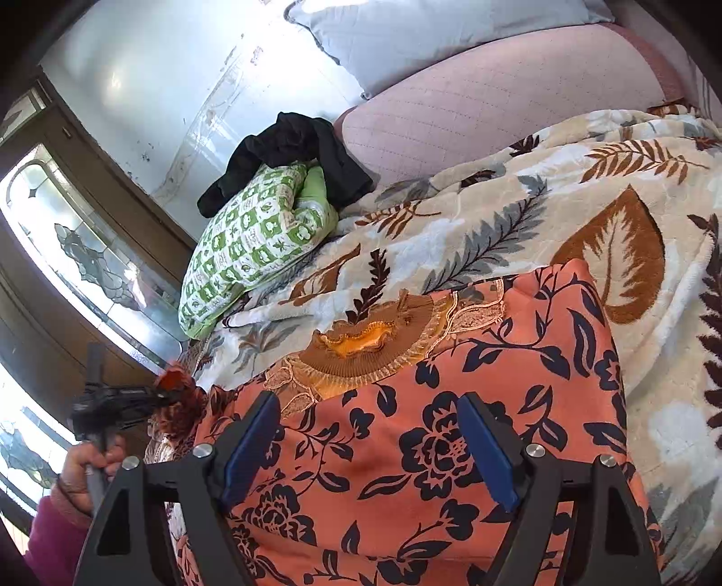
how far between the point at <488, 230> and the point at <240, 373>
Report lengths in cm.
42.5 cm
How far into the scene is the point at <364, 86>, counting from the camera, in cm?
44.7 cm
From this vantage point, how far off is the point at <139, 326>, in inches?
33.7 in
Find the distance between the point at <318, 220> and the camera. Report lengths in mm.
456 mm
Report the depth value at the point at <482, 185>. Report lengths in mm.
326 mm
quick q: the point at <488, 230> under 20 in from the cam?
Yes
